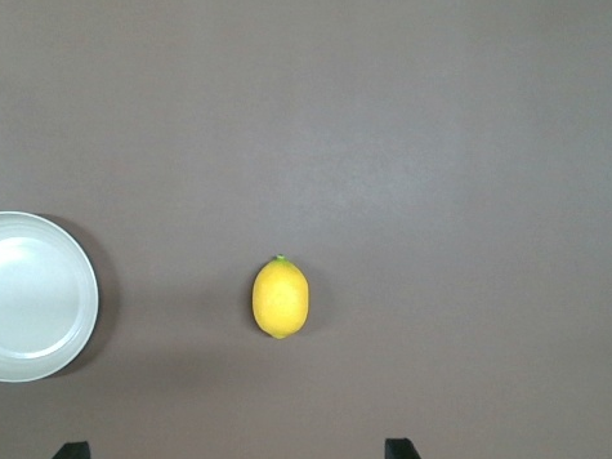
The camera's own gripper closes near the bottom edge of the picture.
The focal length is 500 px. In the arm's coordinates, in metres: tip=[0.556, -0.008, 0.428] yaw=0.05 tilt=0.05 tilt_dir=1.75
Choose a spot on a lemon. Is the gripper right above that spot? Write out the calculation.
Lemon: at (282, 288)
Spot straight below the gripper: (261, 296)
Gap right in the image ≈ 0.024 m
Gap up in the image ≈ 0.010 m
Image right, in the arm's axes = (cos(yaw), sin(yaw)) = (cos(0.05), sin(0.05)) = (0.999, 0.050)
Image up, in the arm's axes = (-sin(yaw), cos(yaw)) = (-0.050, 0.999)
Move = gap right × image right + gap up × image up = 0.024 × (0.999, 0.050) + 0.010 × (-0.050, 0.999) = (0.023, 0.011) m
Goal = tip + move = (0.556, -0.008) + (0.023, 0.011) = (0.579, 0.003) m
Length of the move = √(0.023² + 0.011²) = 0.025 m
Lined up (within 0.02 m)? 0.025 ≥ 0.02, so no
